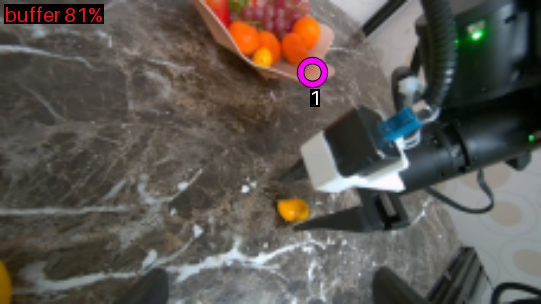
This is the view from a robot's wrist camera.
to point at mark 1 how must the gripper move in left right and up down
right: 68 mm, then up: 57 mm
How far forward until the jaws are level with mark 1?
265 mm
